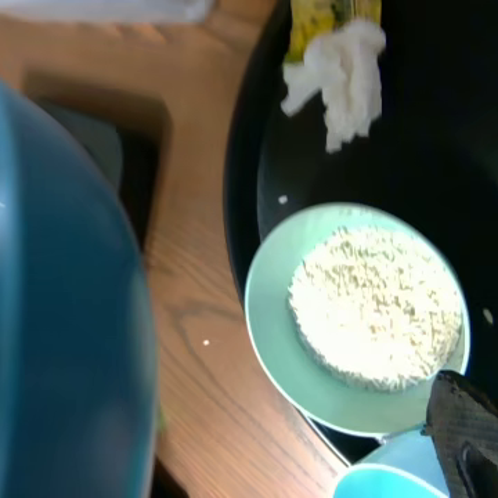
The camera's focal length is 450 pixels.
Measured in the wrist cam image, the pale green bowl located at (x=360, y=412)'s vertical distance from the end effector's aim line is 4.4 in down.
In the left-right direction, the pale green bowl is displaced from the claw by 3.4 in to the right.
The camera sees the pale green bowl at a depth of 9.5 in.
